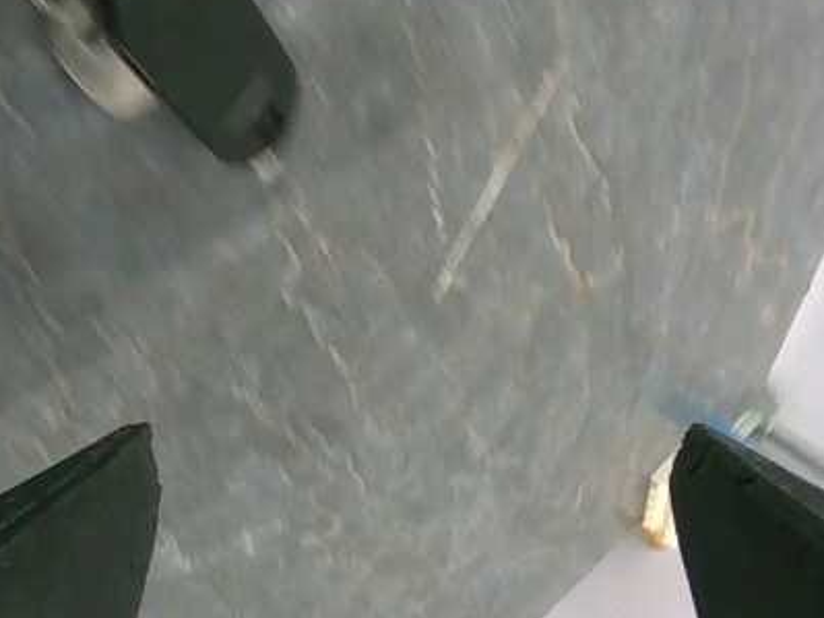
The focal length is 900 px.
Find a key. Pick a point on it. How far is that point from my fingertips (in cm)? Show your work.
Where the fingertips would meet: pixel (413, 440), depth ≈ 15.0 cm
Key: pixel (186, 27), depth ≈ 13.7 cm
Ahead = object depth - fingertip depth = 13.7 - 15.0 = -1.3 cm
Right of the fingertips ≈ -3.5 cm
Down from the fingertips ≈ -6.5 cm
Distance = √(ahead² + right² + down²) = √((-1.3)² + (-3.5)² + (-6.5)²) = 7.5 cm
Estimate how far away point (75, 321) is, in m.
0.157
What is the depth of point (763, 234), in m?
0.421
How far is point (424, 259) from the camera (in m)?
0.226
